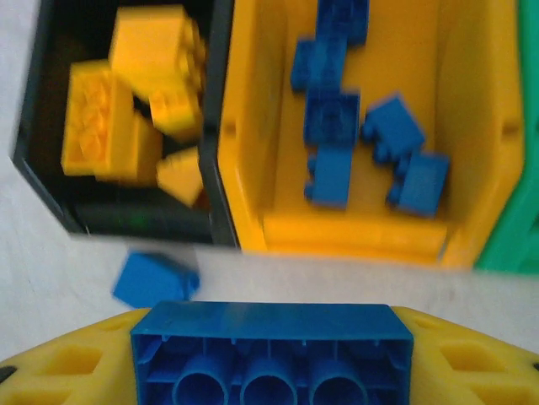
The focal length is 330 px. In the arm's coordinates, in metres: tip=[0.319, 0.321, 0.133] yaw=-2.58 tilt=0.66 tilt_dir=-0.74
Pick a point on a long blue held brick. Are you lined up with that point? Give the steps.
Long blue held brick: at (270, 347)
Going straight down, the gripper lands at: (270, 328)
Gap right in the image: about 0.005 m
Gap up in the image: about 0.000 m
Image right, in the arm's axes = (cos(yaw), sin(yaw)) = (cos(-2.58), sin(-2.58)) = (-0.846, -0.533)
Image up, in the arm's axes = (-sin(yaw), cos(yaw)) = (0.533, -0.846)
Move = gap right * image right + gap up * image up = 0.005 * (-0.846, -0.533) + 0.000 * (0.533, -0.846) = (-0.004, -0.003) m
Goal = tip + move = (0.319, 0.321) + (-0.004, -0.003) = (0.315, 0.318) m
Distance to move = sqrt((-0.004)^2 + (-0.003)^2) = 0.005 m
Lined up (within 0.02 m)? 0.005 < 0.02, so yes
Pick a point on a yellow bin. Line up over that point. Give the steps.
Yellow bin: at (354, 233)
Going straight down, the gripper lands at: (270, 328)
Gap right in the image: about 0.027 m
Gap up in the image: about 0.032 m
Image right, in the arm's axes = (cos(yaw), sin(yaw)) = (cos(-2.58), sin(-2.58)) = (-0.846, -0.533)
Image up, in the arm's axes = (-sin(yaw), cos(yaw)) = (0.533, -0.846)
Move = gap right * image right + gap up * image up = 0.027 * (-0.846, -0.533) + 0.032 * (0.533, -0.846) = (-0.006, -0.041) m
Goal = tip + move = (0.319, 0.321) + (-0.006, -0.041) = (0.313, 0.280) m
Distance to move = sqrt((-0.006)^2 + (-0.041)^2) = 0.041 m
Lined up to begin with (within 0.02 m)? 0.041 >= 0.02, so no
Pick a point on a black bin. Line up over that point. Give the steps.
Black bin: at (42, 168)
Going straight down, the gripper lands at: (270, 328)
Gap right in the image: about -0.146 m
Gap up in the image: about 0.072 m
Image right, in the arm's axes = (cos(yaw), sin(yaw)) = (cos(-2.58), sin(-2.58)) = (-0.846, -0.533)
Image up, in the arm's axes = (-sin(yaw), cos(yaw)) = (0.533, -0.846)
Move = gap right * image right + gap up * image up = -0.146 * (-0.846, -0.533) + 0.072 * (0.533, -0.846) = (0.162, 0.017) m
Goal = tip + move = (0.319, 0.321) + (0.162, 0.017) = (0.481, 0.338) m
Distance to move = sqrt(0.162^2 + 0.017^2) = 0.163 m
Lined up to begin with (within 0.02 m)? 0.163 >= 0.02, so no
